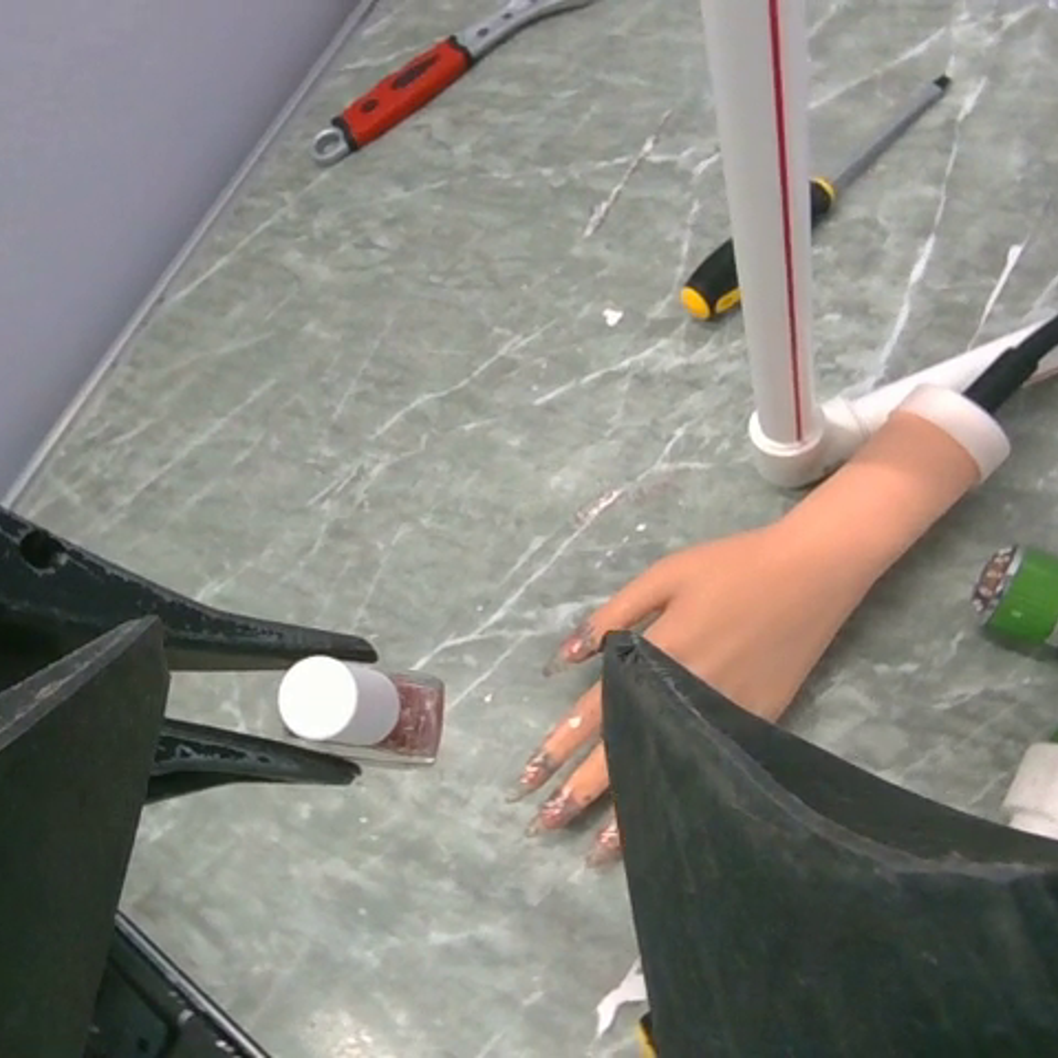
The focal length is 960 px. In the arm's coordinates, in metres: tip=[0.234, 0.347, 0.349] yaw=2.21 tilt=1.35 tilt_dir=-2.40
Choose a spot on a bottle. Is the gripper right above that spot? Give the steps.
Bottle: at (360, 710)
Where the gripper would land: (704, 876)
Gap right in the picture ~ -0.022 m
Gap up in the picture ~ 0.002 m
Picture right, in the arm's axes = (cos(yaw), sin(yaw)) = (cos(2.21), sin(2.21)) = (-0.597, 0.803)
Picture up, in the arm's axes = (-sin(yaw), cos(yaw)) = (-0.803, -0.597)
Move = gap right * picture right + gap up * picture up = -0.022 * (-0.597, 0.803) + 0.002 * (-0.803, -0.597) = (0.012, -0.019) m
Target = tip + move = (0.234, 0.347) + (0.012, -0.019) = (0.246, 0.328) m
Distance to move = sqrt(0.012**2 + (-0.019)**2) = 0.022 m
Lined up (within 0.02 m)? 0.022 >= 0.02, so no
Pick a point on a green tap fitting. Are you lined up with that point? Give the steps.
Green tap fitting: at (1041, 607)
Where the gripper would land: (704, 876)
Gap right in the picture ~ 0.152 m
Gap up in the picture ~ 0.095 m
Picture right, in the arm's axes = (cos(yaw), sin(yaw)) = (cos(2.21), sin(2.21)) = (-0.597, 0.803)
Picture up, in the arm's axes = (-sin(yaw), cos(yaw)) = (-0.803, -0.597)
Move = gap right * picture right + gap up * picture up = 0.152 * (-0.597, 0.803) + 0.095 * (-0.803, -0.597) = (-0.167, 0.065) m
Target = tip + move = (0.234, 0.347) + (-0.167, 0.065) = (0.067, 0.412) m
Distance to move = sqrt((-0.167)**2 + 0.065**2) = 0.179 m
Lined up (within 0.02 m)? 0.179 >= 0.02, so no
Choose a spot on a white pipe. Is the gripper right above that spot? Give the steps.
White pipe: at (776, 192)
Where the gripper would land: (704, 876)
Gap right in the picture ~ 0.077 m
Gap up in the picture ~ 0.171 m
Picture right, in the arm's axes = (cos(yaw), sin(yaw)) = (cos(2.21), sin(2.21)) = (-0.597, 0.803)
Picture up, in the arm's axes = (-sin(yaw), cos(yaw)) = (-0.803, -0.597)
Move = gap right * picture right + gap up * picture up = 0.077 * (-0.597, 0.803) + 0.171 * (-0.803, -0.597) = (-0.183, -0.040) m
Target = tip + move = (0.234, 0.347) + (-0.183, -0.040) = (0.051, 0.307) m
Distance to move = sqrt((-0.183)**2 + (-0.040)**2) = 0.187 m
Lined up (within 0.02 m)? 0.187 >= 0.02, so no
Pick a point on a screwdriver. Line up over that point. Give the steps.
Screwdriver: at (710, 292)
Where the gripper would land: (704, 876)
Gap right in the picture ~ 0.045 m
Gap up in the picture ~ 0.294 m
Picture right, in the arm's axes = (cos(yaw), sin(yaw)) = (cos(2.21), sin(2.21)) = (-0.597, 0.803)
Picture up, in the arm's axes = (-sin(yaw), cos(yaw)) = (-0.803, -0.597)
Move = gap right * picture right + gap up * picture up = 0.045 * (-0.597, 0.803) + 0.294 * (-0.803, -0.597) = (-0.263, -0.139) m
Target = tip + move = (0.234, 0.347) + (-0.263, -0.139) = (-0.029, 0.208) m
Distance to move = sqrt((-0.263)**2 + (-0.139)**2) = 0.297 m
Lined up to begin with (within 0.02 m)? 0.297 >= 0.02, so no
